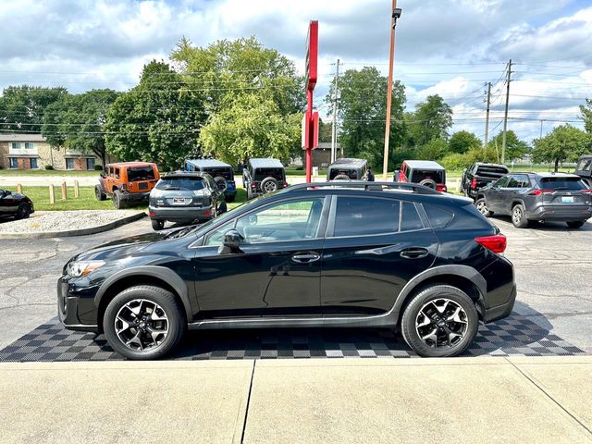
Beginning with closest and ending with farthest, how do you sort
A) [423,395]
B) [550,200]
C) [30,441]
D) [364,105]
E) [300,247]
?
[30,441] → [423,395] → [300,247] → [550,200] → [364,105]

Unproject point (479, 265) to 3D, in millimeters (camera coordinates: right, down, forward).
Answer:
(1711, 410, 3945)

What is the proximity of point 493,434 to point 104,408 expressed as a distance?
8.63 feet

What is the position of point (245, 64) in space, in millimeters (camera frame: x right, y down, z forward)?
(-6193, -19374, 52000)

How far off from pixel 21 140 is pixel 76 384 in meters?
87.3

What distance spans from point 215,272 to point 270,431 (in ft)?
4.95

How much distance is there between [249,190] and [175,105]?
1384 inches

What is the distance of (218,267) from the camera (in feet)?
12.5

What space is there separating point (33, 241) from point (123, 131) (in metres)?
42.3

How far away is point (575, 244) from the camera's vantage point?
10.0 metres

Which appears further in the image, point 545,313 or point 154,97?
point 154,97

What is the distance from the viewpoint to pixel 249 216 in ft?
13.2

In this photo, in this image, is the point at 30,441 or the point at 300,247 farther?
the point at 300,247

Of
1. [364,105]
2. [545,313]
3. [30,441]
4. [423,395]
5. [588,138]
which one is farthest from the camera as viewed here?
[364,105]

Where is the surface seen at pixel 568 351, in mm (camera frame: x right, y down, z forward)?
(2660, 1260, 4133)

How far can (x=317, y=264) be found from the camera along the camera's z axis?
3.82 m

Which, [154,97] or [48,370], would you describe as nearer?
[48,370]

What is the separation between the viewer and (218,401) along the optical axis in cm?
306

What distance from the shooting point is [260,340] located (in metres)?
4.34

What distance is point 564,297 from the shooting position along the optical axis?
19.4 feet

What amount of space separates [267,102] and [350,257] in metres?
43.1

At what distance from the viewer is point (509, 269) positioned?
159 inches

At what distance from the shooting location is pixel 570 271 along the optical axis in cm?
743
